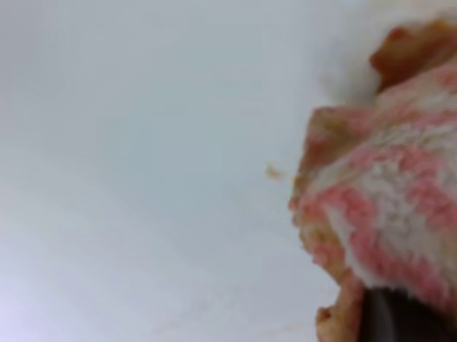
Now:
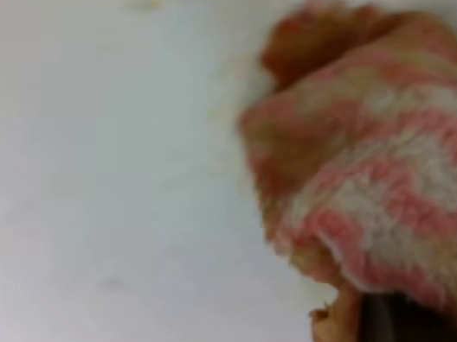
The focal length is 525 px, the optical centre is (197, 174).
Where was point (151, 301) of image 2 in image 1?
out of view
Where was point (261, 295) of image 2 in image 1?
out of view
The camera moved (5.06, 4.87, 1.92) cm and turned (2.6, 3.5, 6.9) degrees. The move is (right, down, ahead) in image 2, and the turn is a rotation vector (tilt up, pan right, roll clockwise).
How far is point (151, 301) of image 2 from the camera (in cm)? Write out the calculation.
Match in image 1: out of view, so can't triangulate
Depth by eye ≈ 17.7 cm
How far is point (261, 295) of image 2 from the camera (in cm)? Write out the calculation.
Match in image 1: out of view, so can't triangulate
Depth by eye ≈ 17.6 cm
